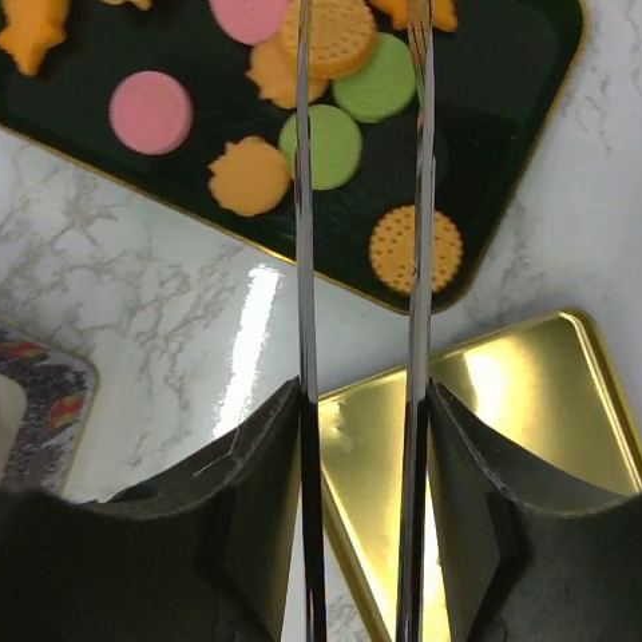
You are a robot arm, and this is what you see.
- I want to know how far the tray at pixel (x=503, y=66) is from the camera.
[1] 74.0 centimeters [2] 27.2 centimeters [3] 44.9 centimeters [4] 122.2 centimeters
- 2
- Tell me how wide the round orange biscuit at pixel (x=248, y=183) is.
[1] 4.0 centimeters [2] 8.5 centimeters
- 1
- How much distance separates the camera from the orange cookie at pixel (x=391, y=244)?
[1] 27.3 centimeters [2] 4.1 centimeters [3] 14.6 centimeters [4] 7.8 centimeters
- 1
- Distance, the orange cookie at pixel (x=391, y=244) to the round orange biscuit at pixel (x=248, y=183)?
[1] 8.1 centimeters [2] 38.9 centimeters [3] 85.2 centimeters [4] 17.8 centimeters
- 1
